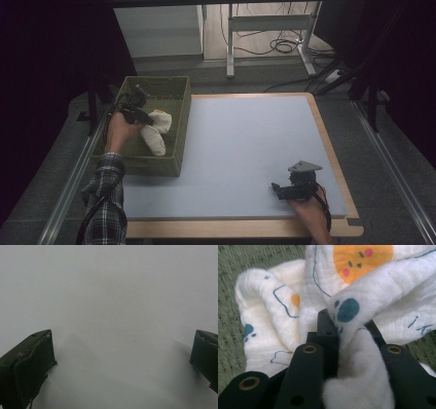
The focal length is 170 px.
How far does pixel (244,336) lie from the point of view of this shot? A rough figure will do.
About 18 centimetres.

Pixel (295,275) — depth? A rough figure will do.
About 18 centimetres from the camera.

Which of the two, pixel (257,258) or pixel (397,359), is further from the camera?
I'd go with pixel (257,258).

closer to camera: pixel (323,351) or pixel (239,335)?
Pixel (323,351) is nearer the lens.

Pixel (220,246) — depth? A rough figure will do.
It's 19 centimetres away.

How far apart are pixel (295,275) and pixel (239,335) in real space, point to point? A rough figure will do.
Roughly 9 centimetres.

